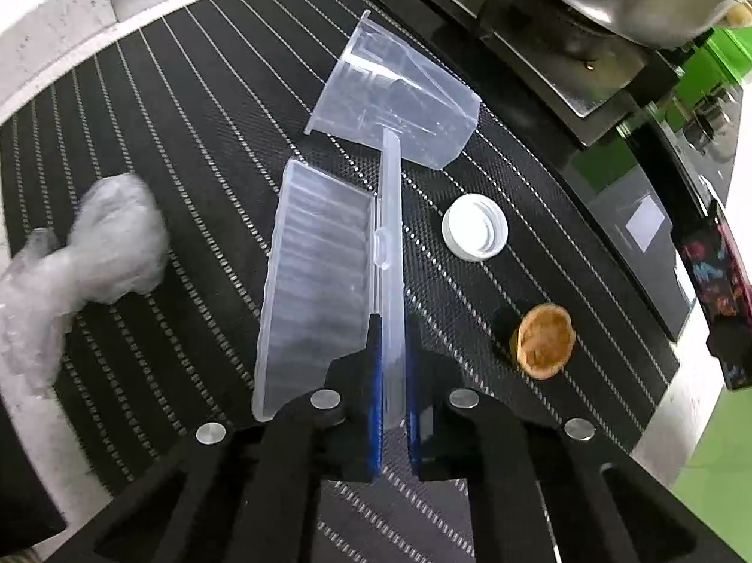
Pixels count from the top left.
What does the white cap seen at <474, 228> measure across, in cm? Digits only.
3.4
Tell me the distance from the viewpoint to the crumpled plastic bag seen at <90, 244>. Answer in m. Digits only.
0.113
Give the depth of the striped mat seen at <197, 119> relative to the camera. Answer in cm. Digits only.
18.0
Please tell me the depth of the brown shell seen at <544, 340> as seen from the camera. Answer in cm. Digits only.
16.3
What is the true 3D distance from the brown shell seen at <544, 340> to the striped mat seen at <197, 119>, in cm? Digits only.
21.8
